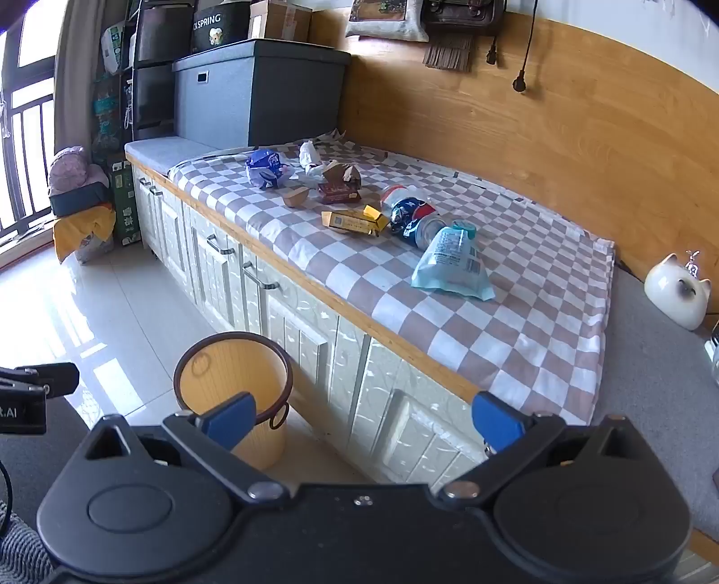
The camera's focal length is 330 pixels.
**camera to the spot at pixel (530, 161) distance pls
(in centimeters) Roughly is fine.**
The depth of the spot at pixel (530, 161) is 72cm.

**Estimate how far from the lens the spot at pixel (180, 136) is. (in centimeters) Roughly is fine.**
The camera sees the spot at pixel (180, 136) at a depth of 112cm.

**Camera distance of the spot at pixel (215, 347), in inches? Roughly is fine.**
In camera coordinates, the spot at pixel (215, 347) has a depth of 27in.

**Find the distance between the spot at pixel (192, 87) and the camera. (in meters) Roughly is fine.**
Relative to the camera, the spot at pixel (192, 87) sits at a depth of 0.93m.

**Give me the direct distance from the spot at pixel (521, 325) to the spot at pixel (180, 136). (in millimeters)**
The distance separating the spot at pixel (521, 325) and the spot at pixel (180, 136) is roughly 1448mm.

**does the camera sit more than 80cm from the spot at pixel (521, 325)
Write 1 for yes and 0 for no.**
0

